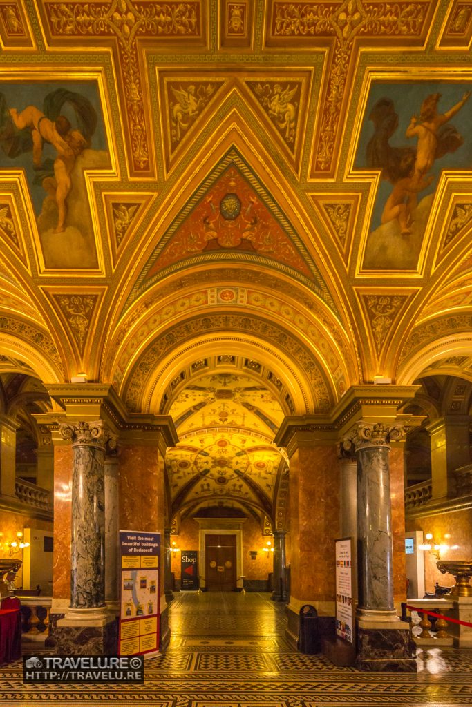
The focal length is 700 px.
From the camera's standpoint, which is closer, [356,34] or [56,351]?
[356,34]

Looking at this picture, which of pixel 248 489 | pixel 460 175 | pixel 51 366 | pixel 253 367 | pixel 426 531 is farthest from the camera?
pixel 248 489

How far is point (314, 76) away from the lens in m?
9.54

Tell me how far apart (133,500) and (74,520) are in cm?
234

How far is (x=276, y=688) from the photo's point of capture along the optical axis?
974 cm

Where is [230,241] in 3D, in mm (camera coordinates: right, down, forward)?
(-97, -1965, 12266)

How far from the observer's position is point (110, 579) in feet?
43.0

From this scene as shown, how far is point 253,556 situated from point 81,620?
75.2ft

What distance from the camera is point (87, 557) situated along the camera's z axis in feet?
37.4

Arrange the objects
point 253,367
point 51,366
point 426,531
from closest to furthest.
point 51,366, point 253,367, point 426,531

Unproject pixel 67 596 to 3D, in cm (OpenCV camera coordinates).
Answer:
(-317, 458, 1310)

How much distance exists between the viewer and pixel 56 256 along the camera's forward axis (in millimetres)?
11656

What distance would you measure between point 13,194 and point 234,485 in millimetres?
22083

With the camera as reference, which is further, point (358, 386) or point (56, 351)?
point (56, 351)

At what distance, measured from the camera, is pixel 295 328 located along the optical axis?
14.4 metres

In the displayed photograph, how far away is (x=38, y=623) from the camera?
1341 centimetres

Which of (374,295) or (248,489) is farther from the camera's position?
(248,489)

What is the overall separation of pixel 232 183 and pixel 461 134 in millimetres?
3520

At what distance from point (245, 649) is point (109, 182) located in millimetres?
8900

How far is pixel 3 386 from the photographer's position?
1947 centimetres

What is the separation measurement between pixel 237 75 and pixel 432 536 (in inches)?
633

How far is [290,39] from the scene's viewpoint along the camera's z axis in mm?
9070

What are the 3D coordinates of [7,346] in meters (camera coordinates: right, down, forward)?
(-4.79, -0.15, 14.58)
